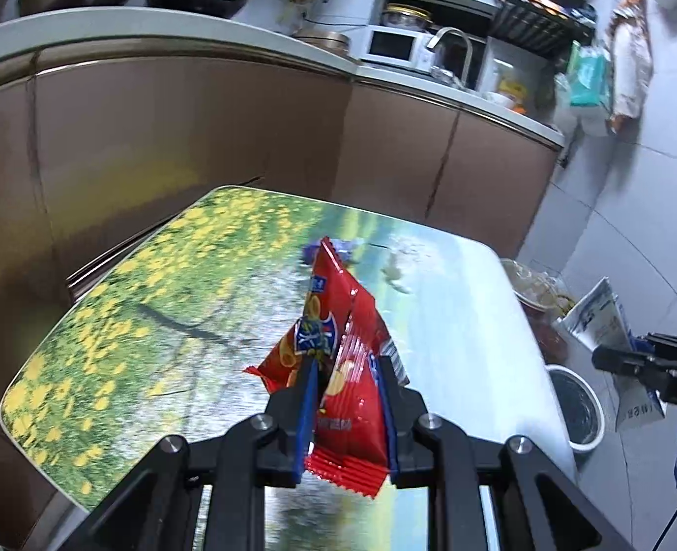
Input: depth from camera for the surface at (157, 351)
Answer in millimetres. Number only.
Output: 245
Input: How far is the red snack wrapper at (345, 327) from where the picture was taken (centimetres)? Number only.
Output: 10.8
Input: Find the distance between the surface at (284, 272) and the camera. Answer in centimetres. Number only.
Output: 38.2
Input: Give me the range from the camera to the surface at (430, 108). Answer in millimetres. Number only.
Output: 1029
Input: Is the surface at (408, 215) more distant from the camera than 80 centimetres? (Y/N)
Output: Y
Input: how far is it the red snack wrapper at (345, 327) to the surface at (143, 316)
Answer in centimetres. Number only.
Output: 27.2
